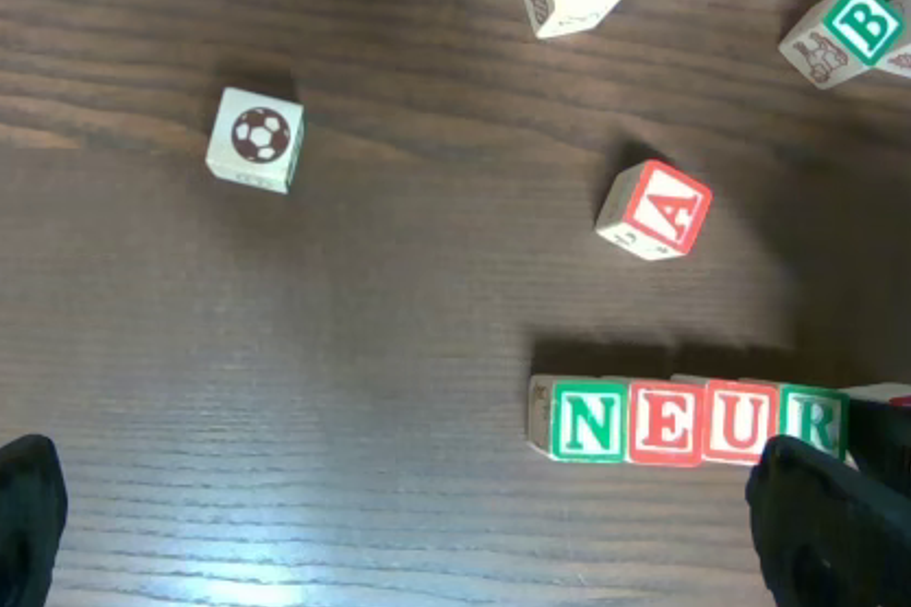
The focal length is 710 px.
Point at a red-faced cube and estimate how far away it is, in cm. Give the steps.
Pixel: (654, 208)
Endpoints: (611, 190), (698, 234)
Size in pixels = √((698 − 611)² + (234 − 190)²) = 97 px
Real size ≈ 3.8 cm
Depth = focal length × real size / size in pixels = 710 × 3.8 / 97 = 27.8 cm
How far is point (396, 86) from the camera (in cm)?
30.4
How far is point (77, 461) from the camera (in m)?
0.271
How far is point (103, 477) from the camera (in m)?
0.271
